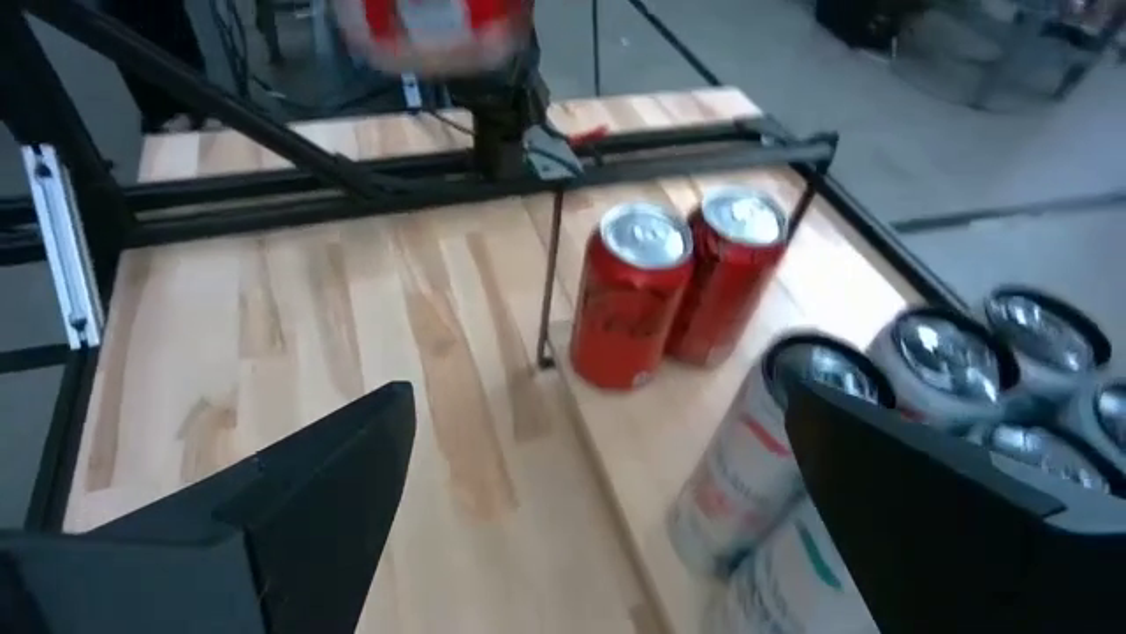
To grasp the silver lid near (646, 236), what opening width is needed?
The true width of the silver lid near (646, 236) is 5.2 cm.
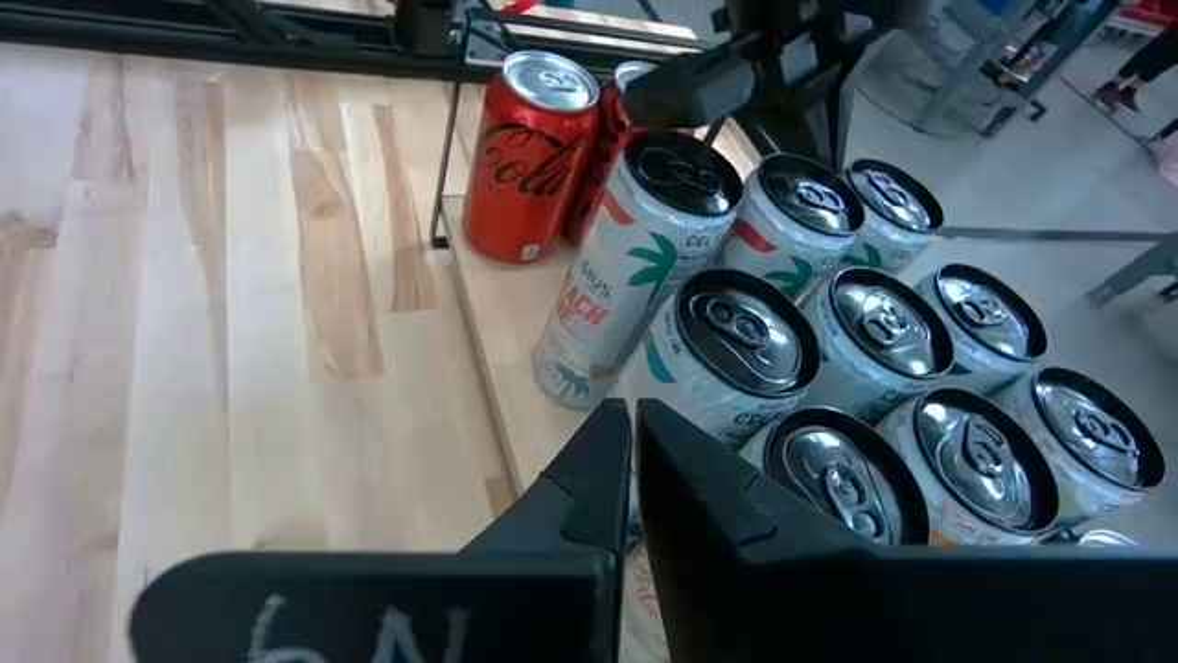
To grasp the red aluminium cola can near (538, 127), what opening width is needed?
The true width of the red aluminium cola can near (538, 127) is 5.7 cm.
